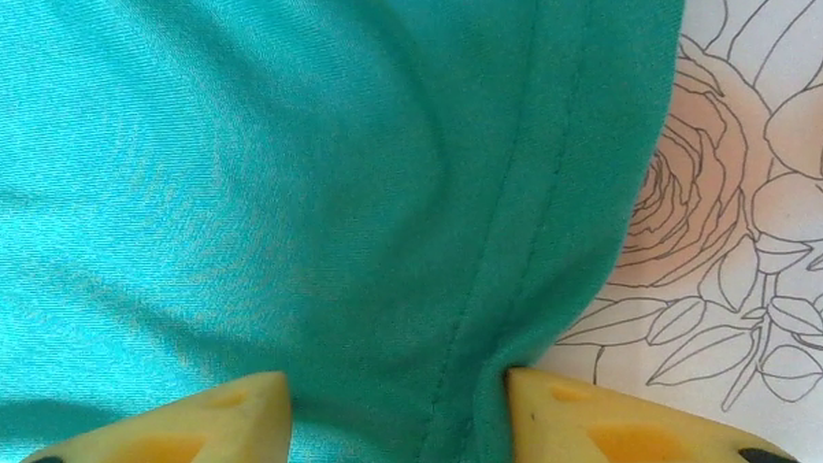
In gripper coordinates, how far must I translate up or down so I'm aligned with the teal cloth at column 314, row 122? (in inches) up 1.7 inches
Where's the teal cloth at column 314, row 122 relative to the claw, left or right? left
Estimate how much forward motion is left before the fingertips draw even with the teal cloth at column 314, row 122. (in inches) 0.7 inches
